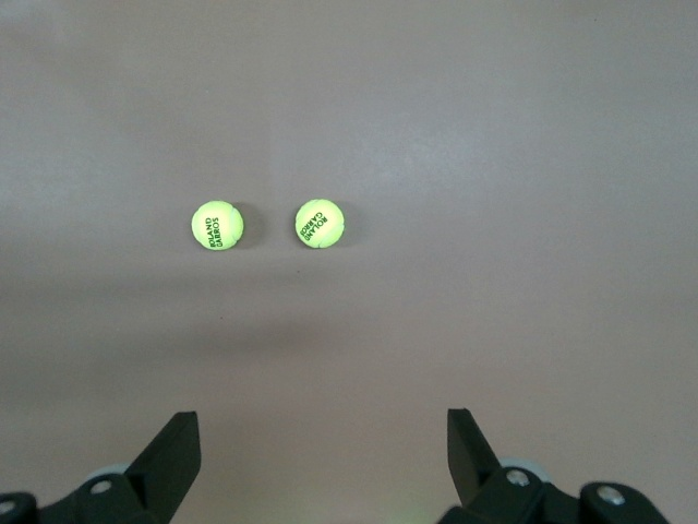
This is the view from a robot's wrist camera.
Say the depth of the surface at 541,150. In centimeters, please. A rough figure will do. About 62 cm
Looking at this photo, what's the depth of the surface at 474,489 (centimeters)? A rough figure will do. About 12 cm
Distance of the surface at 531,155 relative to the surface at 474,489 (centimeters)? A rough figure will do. About 59 cm
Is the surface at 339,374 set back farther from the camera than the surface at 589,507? Yes
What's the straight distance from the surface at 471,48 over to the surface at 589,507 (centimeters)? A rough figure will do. About 63 cm
